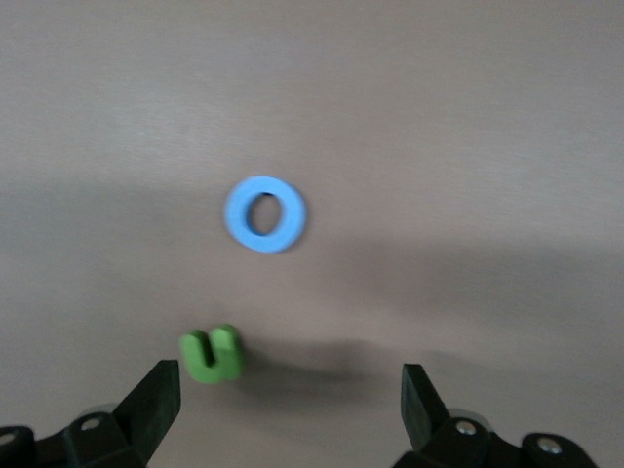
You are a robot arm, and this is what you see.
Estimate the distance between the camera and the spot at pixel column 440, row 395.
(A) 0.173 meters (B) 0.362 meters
(A)
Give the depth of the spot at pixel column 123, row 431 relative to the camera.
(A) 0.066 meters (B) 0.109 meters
(B)
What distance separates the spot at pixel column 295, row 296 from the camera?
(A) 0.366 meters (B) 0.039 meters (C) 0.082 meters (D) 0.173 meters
(D)
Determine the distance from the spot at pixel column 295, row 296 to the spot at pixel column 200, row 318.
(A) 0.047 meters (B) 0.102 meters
(A)
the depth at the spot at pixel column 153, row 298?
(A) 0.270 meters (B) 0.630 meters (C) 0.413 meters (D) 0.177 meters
(D)
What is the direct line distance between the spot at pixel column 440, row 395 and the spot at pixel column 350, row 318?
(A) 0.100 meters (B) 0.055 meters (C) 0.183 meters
(B)
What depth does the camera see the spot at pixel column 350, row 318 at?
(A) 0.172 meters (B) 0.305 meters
(A)
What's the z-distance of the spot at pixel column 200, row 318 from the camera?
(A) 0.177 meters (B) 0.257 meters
(A)
